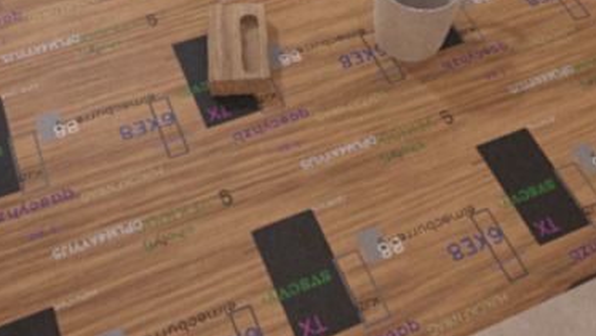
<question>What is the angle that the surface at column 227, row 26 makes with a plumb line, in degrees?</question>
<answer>90°.</answer>
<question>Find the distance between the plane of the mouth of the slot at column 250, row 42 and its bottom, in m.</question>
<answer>0.010 metres.</answer>
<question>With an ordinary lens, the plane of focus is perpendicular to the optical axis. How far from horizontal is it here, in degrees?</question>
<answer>30°.</answer>
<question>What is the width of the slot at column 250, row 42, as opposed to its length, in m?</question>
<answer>0.017 metres.</answer>
